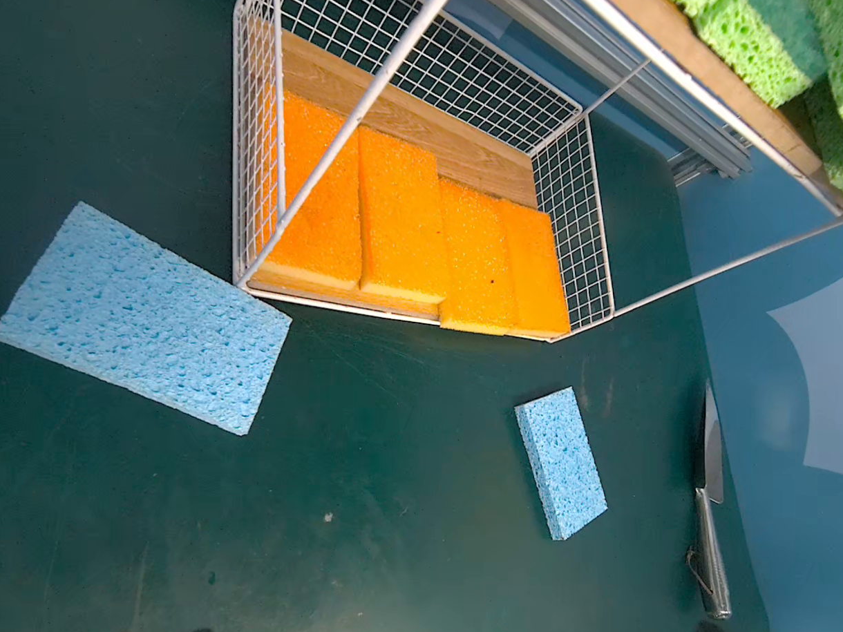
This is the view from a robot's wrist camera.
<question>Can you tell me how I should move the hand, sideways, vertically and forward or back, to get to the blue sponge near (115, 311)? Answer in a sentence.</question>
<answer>Head 174 mm to the left, 3 mm up and 161 mm forward.</answer>
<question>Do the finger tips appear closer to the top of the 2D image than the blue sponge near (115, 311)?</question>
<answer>No.</answer>
